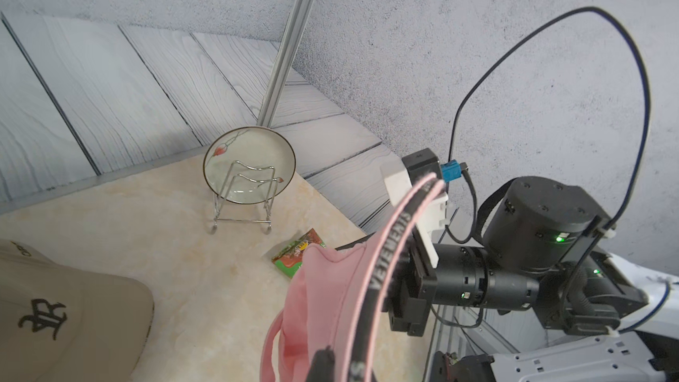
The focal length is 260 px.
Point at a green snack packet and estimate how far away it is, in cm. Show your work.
Pixel: (287, 259)
Opposite edges: (280, 269), (317, 235)
Span in pixels = sqrt((317 - 280)**2 + (269 - 235)**2) = 50 px
Physical span ~ 11.0 cm
Distance = focal length * physical span / span in pixels = 260 * 11.0 / 50 = 57.2 cm
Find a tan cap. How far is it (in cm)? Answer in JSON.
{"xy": [48, 327], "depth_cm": 28.9}
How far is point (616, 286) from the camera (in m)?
0.241
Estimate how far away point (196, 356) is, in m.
0.386
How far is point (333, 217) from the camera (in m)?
0.739
